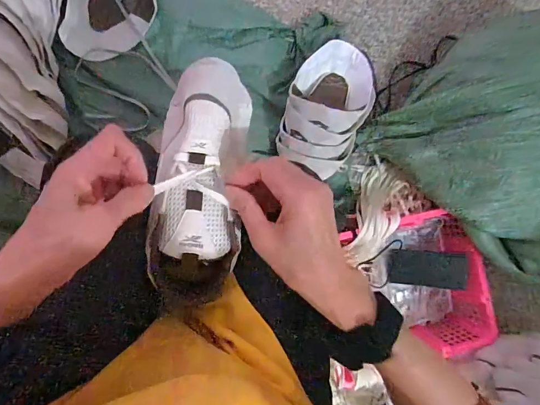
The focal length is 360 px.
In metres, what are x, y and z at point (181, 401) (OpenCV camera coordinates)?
(-0.072, 0.162, 0.286)

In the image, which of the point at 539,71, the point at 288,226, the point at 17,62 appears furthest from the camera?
the point at 539,71

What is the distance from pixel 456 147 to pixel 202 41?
0.612 meters

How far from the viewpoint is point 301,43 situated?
84.0 centimetres

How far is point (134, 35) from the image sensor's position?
755 mm

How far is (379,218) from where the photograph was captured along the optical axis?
29.63 inches

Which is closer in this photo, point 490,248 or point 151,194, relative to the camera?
point 151,194

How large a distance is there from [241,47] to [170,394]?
748 mm

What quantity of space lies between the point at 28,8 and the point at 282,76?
512 millimetres

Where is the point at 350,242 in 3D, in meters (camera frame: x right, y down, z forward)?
(0.162, 0.082, 0.745)

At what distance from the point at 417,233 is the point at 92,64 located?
828mm

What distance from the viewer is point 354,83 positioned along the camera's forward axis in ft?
2.654

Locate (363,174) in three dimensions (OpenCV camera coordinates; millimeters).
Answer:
(224, -69, 883)

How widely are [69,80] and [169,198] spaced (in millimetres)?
565

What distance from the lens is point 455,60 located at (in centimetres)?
90.6

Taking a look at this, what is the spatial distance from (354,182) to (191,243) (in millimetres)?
622

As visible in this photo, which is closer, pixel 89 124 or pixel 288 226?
pixel 288 226

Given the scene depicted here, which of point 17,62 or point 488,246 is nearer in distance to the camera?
point 17,62

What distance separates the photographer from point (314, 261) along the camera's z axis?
1.004ft

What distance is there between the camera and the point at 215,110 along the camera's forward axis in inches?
13.54

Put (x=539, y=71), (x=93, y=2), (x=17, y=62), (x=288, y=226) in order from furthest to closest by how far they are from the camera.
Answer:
(x=539, y=71), (x=93, y=2), (x=17, y=62), (x=288, y=226)

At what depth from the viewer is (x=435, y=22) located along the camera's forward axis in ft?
3.039

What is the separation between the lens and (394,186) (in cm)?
86.7
